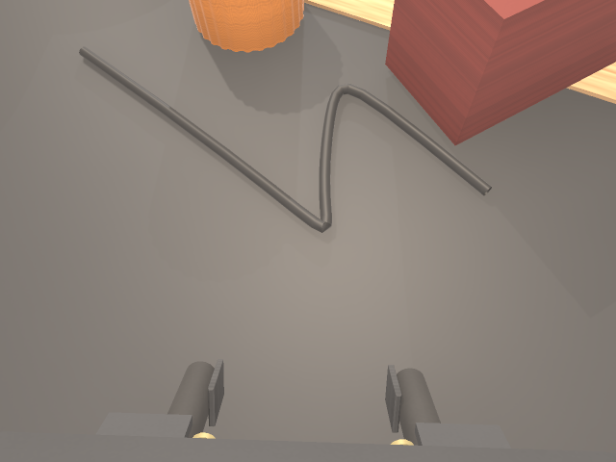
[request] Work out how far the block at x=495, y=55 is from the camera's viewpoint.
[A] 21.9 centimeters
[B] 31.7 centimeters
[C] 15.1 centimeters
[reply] [C]
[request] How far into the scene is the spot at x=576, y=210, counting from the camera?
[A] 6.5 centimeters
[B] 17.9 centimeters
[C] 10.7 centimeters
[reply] [B]
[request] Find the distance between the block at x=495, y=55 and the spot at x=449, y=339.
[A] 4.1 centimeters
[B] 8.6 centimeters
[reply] [B]
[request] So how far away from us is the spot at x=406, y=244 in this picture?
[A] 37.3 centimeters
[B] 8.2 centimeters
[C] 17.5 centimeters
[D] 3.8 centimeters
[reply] [C]
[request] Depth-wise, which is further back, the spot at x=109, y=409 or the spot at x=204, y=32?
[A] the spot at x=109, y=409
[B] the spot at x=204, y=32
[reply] [B]
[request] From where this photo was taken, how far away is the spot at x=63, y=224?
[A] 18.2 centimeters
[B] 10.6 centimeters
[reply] [A]
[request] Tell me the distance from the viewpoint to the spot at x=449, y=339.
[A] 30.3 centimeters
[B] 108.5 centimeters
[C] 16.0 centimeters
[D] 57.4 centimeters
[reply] [C]
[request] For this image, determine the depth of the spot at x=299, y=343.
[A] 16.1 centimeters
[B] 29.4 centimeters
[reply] [A]
